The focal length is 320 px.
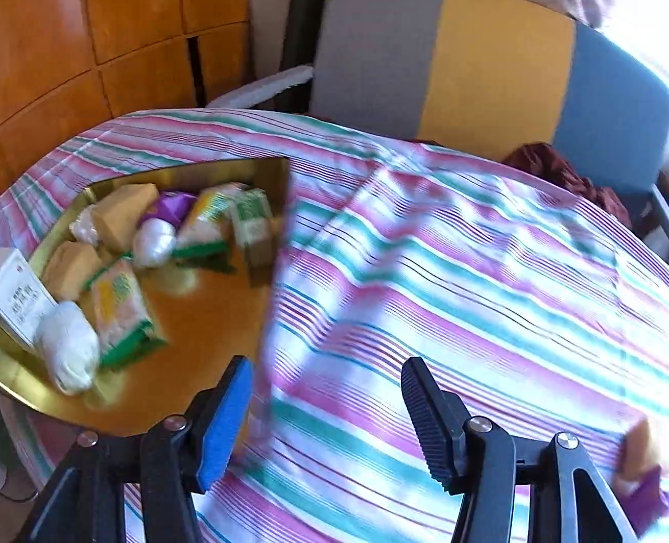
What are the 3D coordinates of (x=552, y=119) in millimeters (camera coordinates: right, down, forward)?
(588, -411, 619)

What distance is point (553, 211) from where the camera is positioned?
0.351 metres

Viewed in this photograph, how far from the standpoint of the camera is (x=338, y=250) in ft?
0.924

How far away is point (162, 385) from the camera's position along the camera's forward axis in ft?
0.642

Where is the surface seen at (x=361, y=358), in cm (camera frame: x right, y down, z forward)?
(1.9, 6.0, 21.1)

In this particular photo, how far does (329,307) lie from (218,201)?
151mm

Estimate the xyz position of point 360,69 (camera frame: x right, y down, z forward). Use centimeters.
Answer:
(8.2, -61.5, 81.2)

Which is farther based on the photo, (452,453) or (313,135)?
(313,135)

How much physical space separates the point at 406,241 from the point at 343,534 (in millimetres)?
246

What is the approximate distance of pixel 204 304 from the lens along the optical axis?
245 mm

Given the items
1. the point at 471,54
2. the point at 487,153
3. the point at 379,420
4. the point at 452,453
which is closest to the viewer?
the point at 452,453

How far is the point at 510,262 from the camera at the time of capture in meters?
0.285

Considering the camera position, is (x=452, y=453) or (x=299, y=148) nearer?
(x=452, y=453)

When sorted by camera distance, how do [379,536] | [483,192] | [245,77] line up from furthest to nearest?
[245,77] → [483,192] → [379,536]

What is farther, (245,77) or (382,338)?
(245,77)

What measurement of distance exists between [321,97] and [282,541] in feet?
3.541

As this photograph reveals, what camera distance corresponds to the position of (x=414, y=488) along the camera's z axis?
0.155m

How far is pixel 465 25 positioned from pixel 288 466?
978mm

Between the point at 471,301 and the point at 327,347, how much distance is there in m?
0.130

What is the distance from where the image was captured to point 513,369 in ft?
0.697

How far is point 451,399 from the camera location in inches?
3.31

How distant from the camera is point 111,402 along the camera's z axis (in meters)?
0.180

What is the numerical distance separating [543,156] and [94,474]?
2.333 feet
